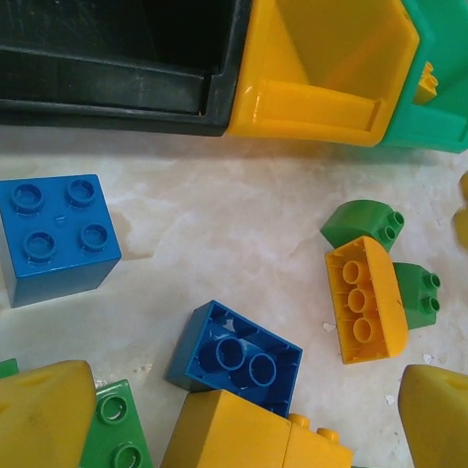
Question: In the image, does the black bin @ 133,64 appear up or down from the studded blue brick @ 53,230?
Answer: up

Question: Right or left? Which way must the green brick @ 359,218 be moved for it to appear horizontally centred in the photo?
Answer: left

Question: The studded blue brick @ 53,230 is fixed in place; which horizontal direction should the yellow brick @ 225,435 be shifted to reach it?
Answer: left

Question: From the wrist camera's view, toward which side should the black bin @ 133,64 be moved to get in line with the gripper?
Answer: right

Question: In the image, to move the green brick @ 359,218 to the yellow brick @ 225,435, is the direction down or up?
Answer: down

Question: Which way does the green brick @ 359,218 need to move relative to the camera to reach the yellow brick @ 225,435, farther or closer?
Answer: closer

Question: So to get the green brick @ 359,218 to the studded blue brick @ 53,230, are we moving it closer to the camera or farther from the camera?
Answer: closer

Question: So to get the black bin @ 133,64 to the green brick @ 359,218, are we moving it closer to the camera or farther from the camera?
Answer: farther

